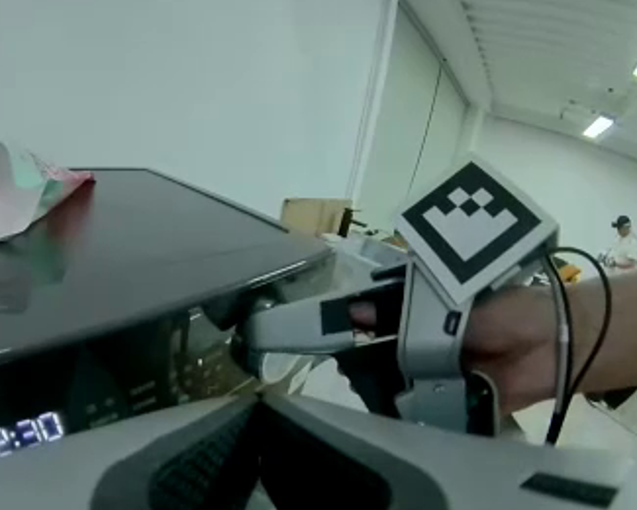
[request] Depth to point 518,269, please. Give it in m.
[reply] about 0.129 m
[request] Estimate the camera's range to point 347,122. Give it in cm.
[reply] about 159.2 cm
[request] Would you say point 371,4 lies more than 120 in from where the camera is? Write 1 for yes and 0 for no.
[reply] 0
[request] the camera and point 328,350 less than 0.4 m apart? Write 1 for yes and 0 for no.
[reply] 1
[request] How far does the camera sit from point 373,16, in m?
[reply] about 1.442 m
